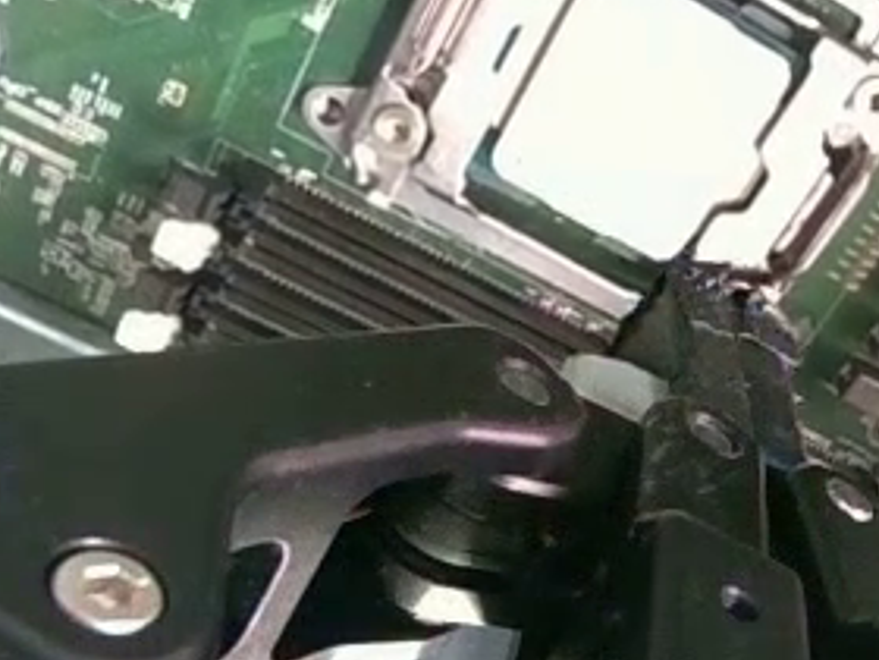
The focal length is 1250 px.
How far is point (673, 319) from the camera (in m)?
0.14
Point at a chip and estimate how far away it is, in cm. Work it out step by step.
Pixel: (641, 89)
Edge pixels: (587, 228), (705, 6)
Apparent size = sqrt((705 - 587)**2 + (228 - 6)**2) = 251 px
Actual size ~ 4.3 cm
Depth = focal length * actual size / apparent size = 1250 * 4.3 / 251 = 21.4 cm
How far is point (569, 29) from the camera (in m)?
0.21
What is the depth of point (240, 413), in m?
0.09
